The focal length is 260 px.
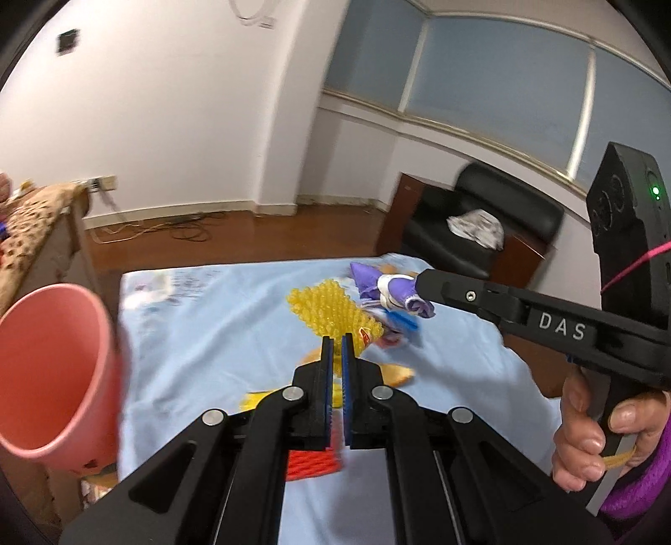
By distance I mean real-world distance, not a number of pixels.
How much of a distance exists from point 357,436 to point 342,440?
0.169 m

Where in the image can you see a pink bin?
[54,377]

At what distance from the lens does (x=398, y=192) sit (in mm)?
1378

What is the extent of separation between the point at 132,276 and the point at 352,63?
82.50 inches

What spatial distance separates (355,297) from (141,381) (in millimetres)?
303

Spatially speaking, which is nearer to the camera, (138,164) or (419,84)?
(138,164)

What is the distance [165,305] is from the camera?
0.264 metres

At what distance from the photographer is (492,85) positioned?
1.266 metres

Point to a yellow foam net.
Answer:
(323, 308)

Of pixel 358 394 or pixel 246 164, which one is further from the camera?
pixel 246 164

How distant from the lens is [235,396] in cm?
21.1

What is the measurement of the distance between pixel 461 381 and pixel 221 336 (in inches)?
11.79

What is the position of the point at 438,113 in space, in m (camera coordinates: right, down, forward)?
(0.859, -1.372, 1.732)

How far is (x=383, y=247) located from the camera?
5.057ft

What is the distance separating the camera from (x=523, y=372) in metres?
0.311

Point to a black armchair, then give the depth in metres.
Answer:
(482, 218), 1.314 metres

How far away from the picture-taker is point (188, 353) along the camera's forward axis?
228 millimetres

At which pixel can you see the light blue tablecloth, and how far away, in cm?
(201,335), 25.3 cm

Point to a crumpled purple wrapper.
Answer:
(394,289)

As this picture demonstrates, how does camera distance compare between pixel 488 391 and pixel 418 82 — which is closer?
pixel 488 391

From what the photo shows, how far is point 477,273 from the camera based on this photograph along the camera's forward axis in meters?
1.048

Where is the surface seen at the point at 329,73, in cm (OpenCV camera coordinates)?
(-4.8, -150.5, 147.4)
